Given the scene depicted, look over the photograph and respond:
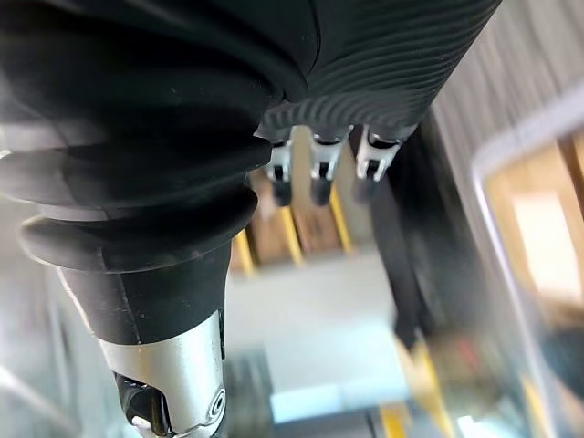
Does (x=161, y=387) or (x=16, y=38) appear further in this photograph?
(x=161, y=387)

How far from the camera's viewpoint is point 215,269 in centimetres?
7.4

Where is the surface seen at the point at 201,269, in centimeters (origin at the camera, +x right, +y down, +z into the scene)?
(-2.1, 1.0, 6.9)

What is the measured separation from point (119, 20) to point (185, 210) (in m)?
0.034

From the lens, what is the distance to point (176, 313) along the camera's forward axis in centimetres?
7.1

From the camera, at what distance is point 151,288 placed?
0.212 feet

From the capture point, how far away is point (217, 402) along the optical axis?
0.093 meters

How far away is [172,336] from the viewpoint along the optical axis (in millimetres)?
74

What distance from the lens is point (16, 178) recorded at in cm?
4.9

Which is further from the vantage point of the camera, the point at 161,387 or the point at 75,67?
the point at 161,387

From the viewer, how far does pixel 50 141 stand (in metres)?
0.046

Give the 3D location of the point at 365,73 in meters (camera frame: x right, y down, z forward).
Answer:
(0.020, -0.039, 0.068)

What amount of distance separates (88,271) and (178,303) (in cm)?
2.1

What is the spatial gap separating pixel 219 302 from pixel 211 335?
0.41 inches

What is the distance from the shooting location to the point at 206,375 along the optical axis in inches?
3.35

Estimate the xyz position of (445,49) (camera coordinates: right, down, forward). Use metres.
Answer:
(0.037, -0.041, 0.063)

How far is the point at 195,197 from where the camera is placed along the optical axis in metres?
0.061

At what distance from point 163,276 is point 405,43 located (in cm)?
7.5

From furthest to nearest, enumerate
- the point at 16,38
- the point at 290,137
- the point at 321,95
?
the point at 290,137 > the point at 321,95 > the point at 16,38

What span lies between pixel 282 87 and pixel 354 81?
0.84 inches

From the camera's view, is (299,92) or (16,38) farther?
(299,92)

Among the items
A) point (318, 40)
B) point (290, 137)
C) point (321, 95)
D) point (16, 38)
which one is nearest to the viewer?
point (16, 38)

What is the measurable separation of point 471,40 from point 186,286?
0.091 metres
